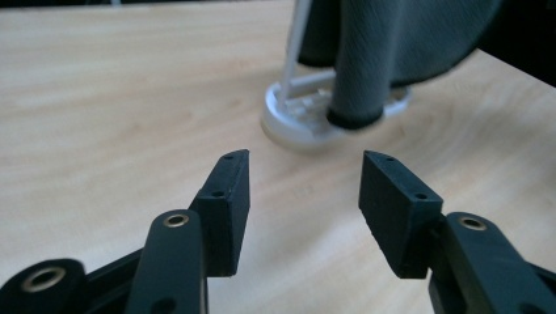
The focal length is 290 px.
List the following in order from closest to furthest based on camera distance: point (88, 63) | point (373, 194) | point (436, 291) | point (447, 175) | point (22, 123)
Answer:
point (436, 291), point (373, 194), point (22, 123), point (447, 175), point (88, 63)

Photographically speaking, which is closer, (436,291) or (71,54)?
(436,291)

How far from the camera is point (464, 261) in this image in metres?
0.056

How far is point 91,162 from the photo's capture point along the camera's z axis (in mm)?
197

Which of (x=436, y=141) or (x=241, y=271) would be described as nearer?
(x=241, y=271)

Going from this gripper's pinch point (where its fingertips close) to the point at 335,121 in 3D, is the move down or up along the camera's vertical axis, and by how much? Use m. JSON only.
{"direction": "up", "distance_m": 0.031}

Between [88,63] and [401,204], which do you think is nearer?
[401,204]

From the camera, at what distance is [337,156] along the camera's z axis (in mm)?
244

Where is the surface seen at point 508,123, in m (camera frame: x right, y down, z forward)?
(0.270, -0.040, 0.331)

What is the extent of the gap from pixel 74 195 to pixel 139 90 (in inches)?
4.64

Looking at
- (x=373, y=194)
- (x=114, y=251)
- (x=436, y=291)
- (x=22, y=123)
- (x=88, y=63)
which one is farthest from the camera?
(x=88, y=63)

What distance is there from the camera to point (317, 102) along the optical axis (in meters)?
0.270

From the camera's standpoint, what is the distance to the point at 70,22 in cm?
32.0

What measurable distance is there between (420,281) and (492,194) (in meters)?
0.125

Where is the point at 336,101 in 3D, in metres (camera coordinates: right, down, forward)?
(0.036, -0.035, 0.179)

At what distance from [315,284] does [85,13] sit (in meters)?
0.396

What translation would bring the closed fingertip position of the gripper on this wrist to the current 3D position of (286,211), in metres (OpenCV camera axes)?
(-0.004, 0.030, 0.083)

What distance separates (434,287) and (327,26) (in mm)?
157

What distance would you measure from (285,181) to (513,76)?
1.442 feet

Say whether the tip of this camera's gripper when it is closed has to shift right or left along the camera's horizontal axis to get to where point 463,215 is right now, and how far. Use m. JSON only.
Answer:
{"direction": "right", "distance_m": 0.036}

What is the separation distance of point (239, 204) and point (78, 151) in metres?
0.178

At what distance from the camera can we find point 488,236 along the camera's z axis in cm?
6.2

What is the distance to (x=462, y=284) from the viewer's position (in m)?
0.056

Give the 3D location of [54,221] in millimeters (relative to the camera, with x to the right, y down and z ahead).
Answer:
(-131, 38, 165)

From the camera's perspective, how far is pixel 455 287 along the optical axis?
0.207ft

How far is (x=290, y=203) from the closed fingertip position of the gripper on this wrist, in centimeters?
9.2

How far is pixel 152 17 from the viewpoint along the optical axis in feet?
1.194
